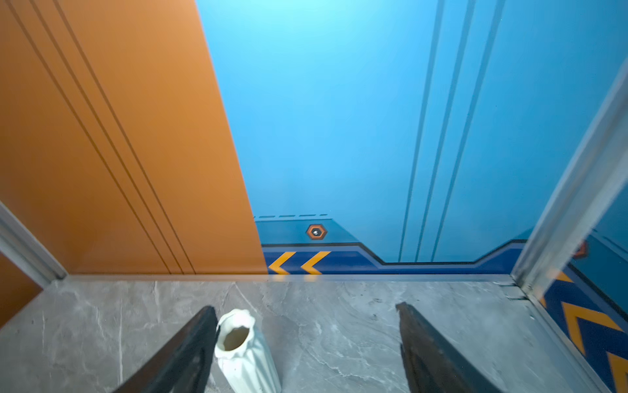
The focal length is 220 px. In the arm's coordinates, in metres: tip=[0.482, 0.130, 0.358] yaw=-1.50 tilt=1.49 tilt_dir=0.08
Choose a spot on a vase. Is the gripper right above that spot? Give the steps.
Vase: at (245, 354)
Going straight down, the gripper lands: below the picture
Offset right in the picture ≈ -0.093 m
Offset up in the picture ≈ 0.073 m
Picture right, in the arm's axes = (cos(yaw), sin(yaw)) = (cos(-1.50), sin(-1.50)) = (0.071, -0.997)
Picture up, in the arm's axes = (-sin(yaw), cos(yaw)) = (0.997, 0.071)
Move = offset right × picture right + offset up × picture up = -0.093 × (0.071, -0.997) + 0.073 × (0.997, 0.071) = (0.066, 0.098) m
New position = tip + move = (0.482, 0.130) + (0.066, 0.098) = (0.548, 0.228) m
Distance to move = √(0.066² + 0.098²) = 0.118 m
Lined up (within 0.02 m)? 0.118 ≥ 0.02, so no
